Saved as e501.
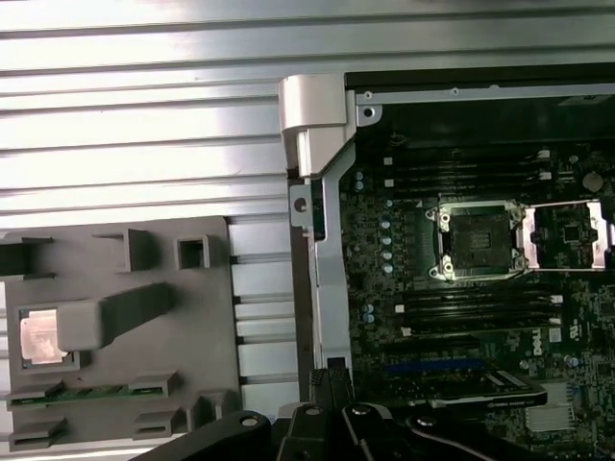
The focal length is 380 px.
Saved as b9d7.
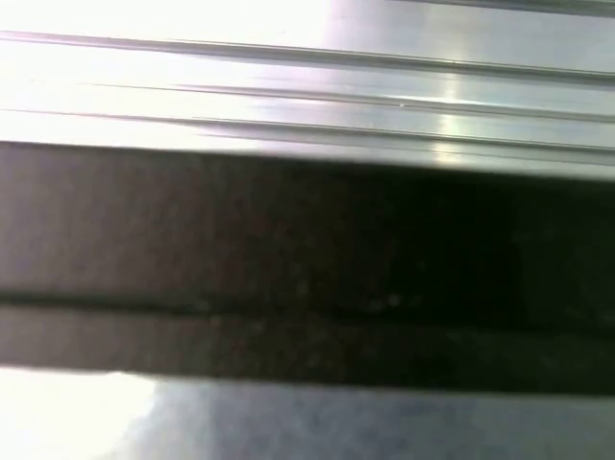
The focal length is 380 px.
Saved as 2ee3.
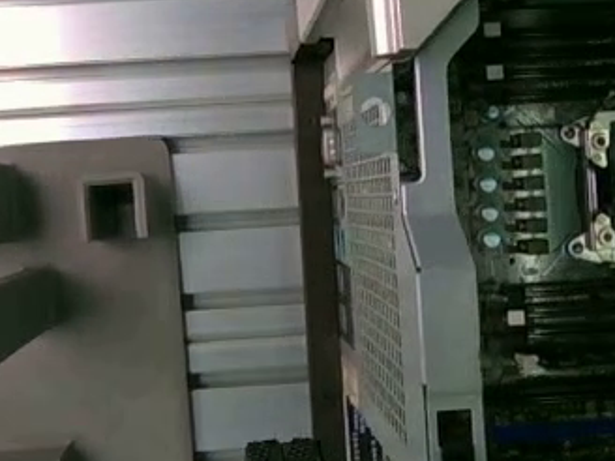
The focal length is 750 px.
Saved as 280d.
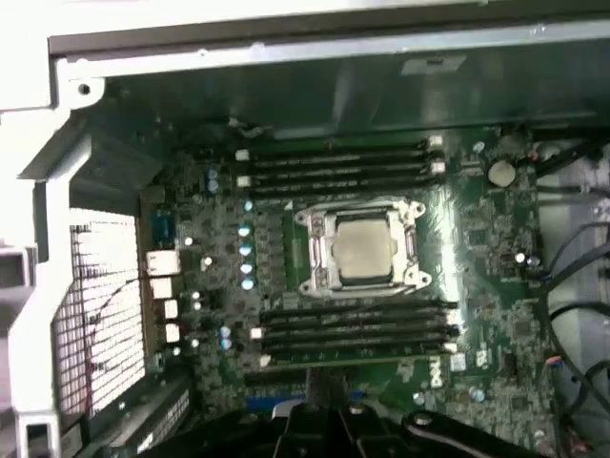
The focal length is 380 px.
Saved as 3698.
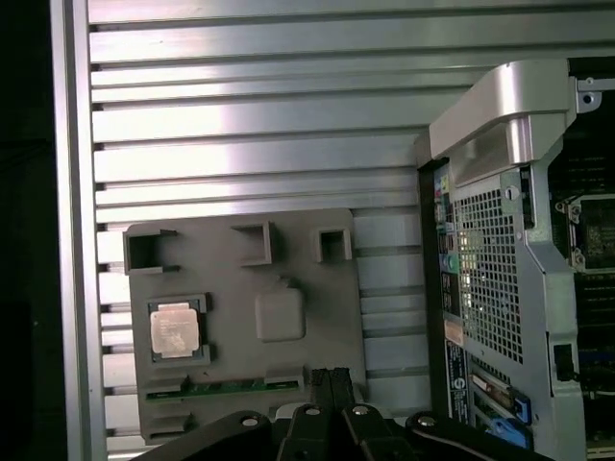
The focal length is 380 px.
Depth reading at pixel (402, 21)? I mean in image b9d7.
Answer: ~19.2 centimetres
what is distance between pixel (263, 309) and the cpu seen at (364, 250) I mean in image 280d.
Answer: ~9.2 centimetres
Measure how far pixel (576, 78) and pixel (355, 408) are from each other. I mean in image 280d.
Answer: ~23.2 centimetres
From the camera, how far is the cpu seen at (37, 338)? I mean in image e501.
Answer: ~34.9 centimetres
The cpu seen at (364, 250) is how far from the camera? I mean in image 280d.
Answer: ~29.3 centimetres
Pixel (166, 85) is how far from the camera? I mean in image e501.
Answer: ~38.1 centimetres
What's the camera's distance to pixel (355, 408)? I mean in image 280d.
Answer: ~11.1 centimetres
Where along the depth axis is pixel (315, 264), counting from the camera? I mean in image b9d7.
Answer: ~16.7 centimetres
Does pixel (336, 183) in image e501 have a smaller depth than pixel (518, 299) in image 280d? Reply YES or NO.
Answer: YES
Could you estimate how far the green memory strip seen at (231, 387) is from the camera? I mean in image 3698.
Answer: ~34.8 centimetres
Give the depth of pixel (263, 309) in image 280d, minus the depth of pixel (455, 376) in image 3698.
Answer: -5.4 centimetres
